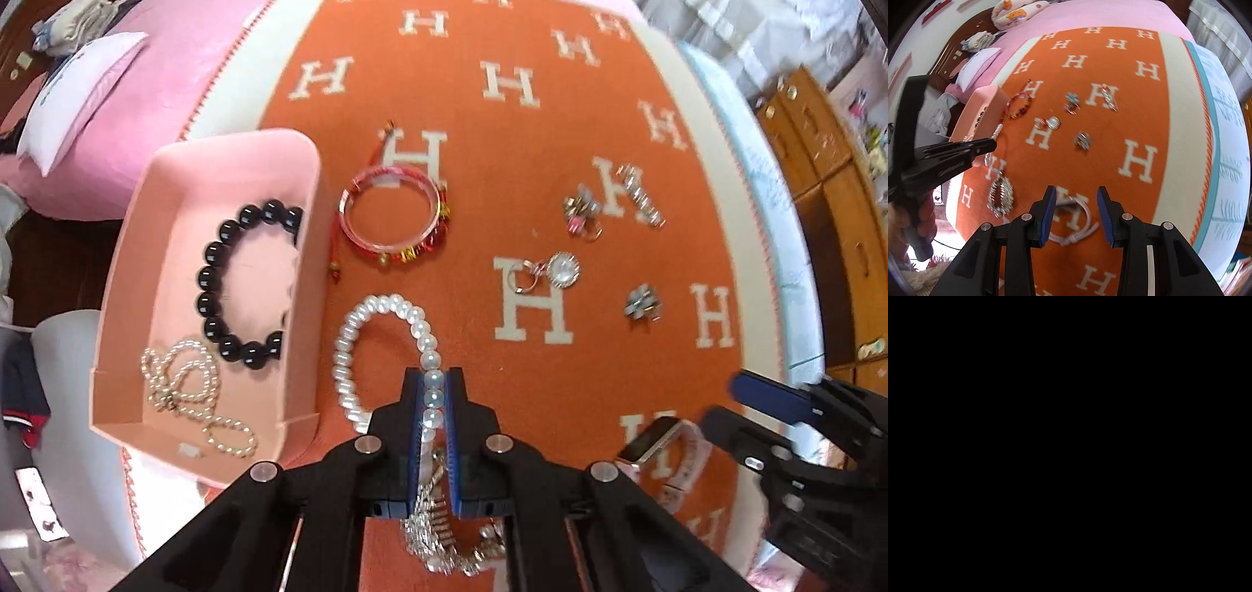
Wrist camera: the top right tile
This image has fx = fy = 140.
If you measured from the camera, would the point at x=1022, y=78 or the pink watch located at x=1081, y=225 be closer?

The pink watch located at x=1081, y=225

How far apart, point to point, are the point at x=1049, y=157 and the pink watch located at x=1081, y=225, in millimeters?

About 104 mm

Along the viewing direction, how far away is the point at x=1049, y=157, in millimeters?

About 197 mm

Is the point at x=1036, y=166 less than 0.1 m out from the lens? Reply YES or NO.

NO

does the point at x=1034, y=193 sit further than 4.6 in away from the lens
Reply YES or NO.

YES

